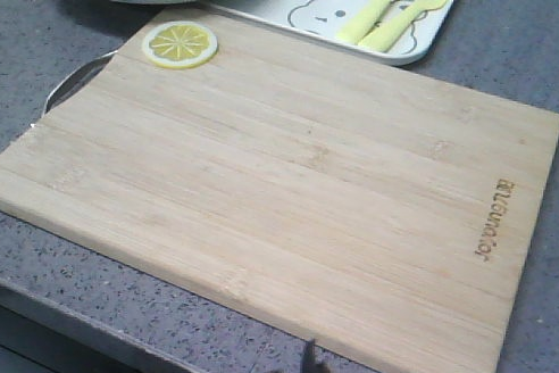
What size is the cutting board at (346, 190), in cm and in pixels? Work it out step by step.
Physical span ≈ 31.6 cm
Edges: (90, 82), (522, 265)
Span in pixels = √((522 - 90)² + (265 - 82)²) = 469 px
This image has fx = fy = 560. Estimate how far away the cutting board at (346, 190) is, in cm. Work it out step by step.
Depth = focal length × physical span / span in pixels = 560 × 31.6 / 469 = 37.7 cm
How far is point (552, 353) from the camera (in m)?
0.308
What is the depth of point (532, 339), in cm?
31.2
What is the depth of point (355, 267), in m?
0.318
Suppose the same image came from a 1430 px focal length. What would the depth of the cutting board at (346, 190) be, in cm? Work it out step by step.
Depth = focal length × physical span / span in pixels = 1430 × 31.6 / 469 = 96.3 cm
